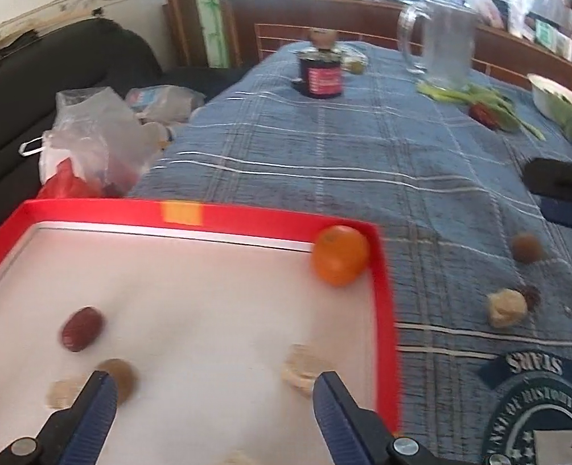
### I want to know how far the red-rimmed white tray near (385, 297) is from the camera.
Roughly 17.0 centimetres from the viewpoint.

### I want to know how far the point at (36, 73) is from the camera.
Roughly 75.3 centimetres from the viewpoint.

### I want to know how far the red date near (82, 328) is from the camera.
Roughly 14.9 centimetres from the viewpoint.

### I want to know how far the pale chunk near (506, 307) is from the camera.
Roughly 17.3 centimetres from the viewpoint.

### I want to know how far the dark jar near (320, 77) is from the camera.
Roughly 40.6 centimetres from the viewpoint.

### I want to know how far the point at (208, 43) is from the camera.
Roughly 133.7 centimetres from the viewpoint.

